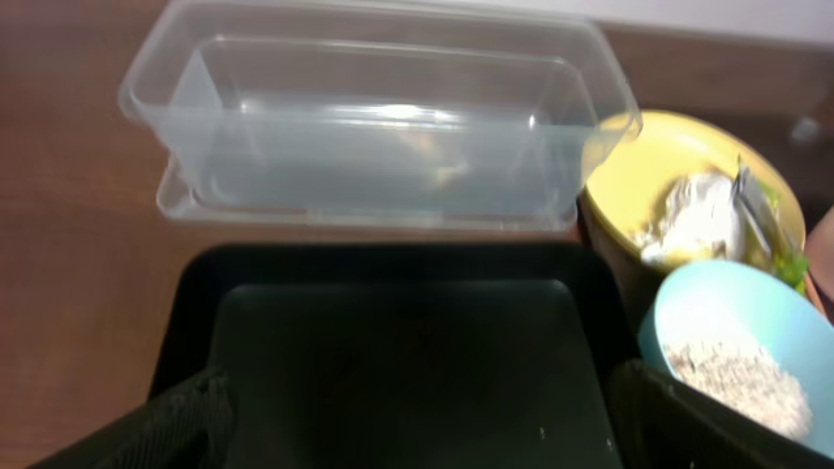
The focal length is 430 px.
Which direction, left or right, aligns the end effector with the blue bowl at (722, 300)?
1) left 2) right
Answer:
2
By how much should the gripper move forward to bring its tips level with the blue bowl at (722, 300)?
1) 364 millimetres 2) 166 millimetres
Answer:
2
Approach-axis distance from fingertips to the rice at (727, 369), please.
1) 280 millimetres 2) 31 millimetres 3) 64 millimetres 4) 134 millimetres
Answer:
4
How far does the TCP still need to travel forward to reach the level of the yellow plate at (682, 147)?
1) 3386 millimetres 2) 328 millimetres 3) 714 millimetres 4) 1555 millimetres
Answer:
2
Is the target, the rice at (727, 369), left or right of where the fingers are?
1) right 2) left
Answer:
1
How far to the left or right of where the gripper is pointing is the yellow plate at (682, 147)?
1) left 251 millimetres 2) right 251 millimetres
Answer:
2
